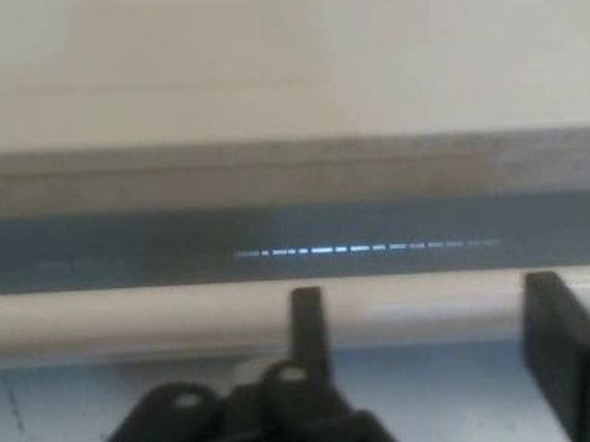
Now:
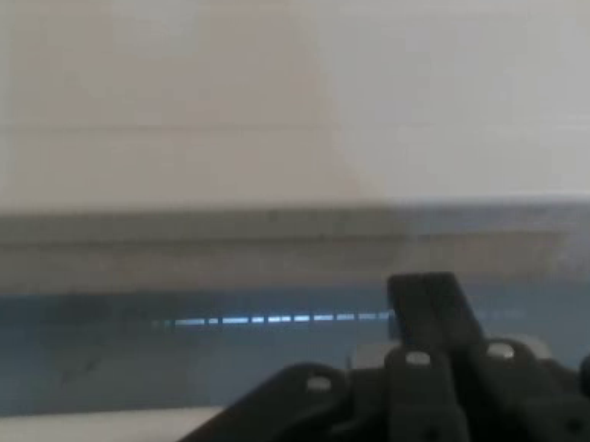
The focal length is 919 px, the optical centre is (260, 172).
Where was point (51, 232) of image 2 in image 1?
[64, 165]
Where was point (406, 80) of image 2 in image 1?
[326, 46]
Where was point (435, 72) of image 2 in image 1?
[348, 39]
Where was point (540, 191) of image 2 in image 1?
[423, 126]
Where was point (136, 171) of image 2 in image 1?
[124, 119]
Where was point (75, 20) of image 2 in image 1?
[79, 9]
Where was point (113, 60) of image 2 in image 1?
[107, 38]
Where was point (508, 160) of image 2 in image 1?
[400, 104]
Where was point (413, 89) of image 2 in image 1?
[331, 52]
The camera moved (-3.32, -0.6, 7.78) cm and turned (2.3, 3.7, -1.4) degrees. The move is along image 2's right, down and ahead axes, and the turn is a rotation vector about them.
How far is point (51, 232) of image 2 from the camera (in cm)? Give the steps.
Match in image 1: (64, 165)
Lens distortion: small
Corrected for the turn = (64, 165) rotated by (-2.3, -3.7, 1.4) degrees = (1, 196)
Shift in x = 1 - 51 = -50 px
Pixels from centre = 1 - 260 = -259 px
Depth = (focal length * move right - pixels from centre * move ahead) / shift = (919 * (-3.32) - (-259) * 7.78) / (-50) = (-3051.08 - (-2015.02)) / (-50) = -1036.06 / (-50) = 20.7 cm
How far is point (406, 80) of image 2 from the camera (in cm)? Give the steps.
Match in image 1: (326, 46)
Lens distortion: small
Corrected for the turn = (326, 46) rotated by (-2.3, -3.7, 1.4) degrees = (269, 85)
Shift in x = 269 - 406 = -137 px
Pixels from centre = 269 - 260 = 9 px
Depth = (focal length * move right - pixels from centre * move ahead) / shift = (919 * (-3.32) - 9 * 7.78) / (-137) = (-3051.08 - 70.02) / (-137) = -3121.1 / (-137) = 22.8 cm
